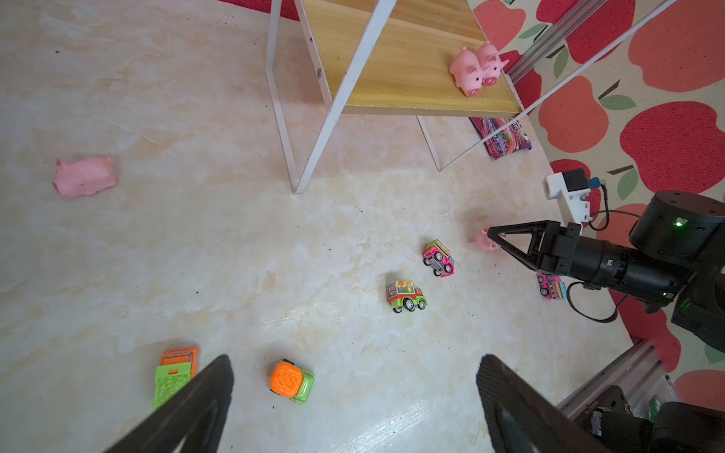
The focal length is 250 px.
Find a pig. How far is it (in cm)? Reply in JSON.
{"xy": [464, 68], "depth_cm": 29.2}
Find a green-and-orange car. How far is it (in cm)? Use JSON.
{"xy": [404, 295], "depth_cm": 33.9}
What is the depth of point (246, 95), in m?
0.375
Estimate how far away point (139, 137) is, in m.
0.299
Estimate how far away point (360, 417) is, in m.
0.295
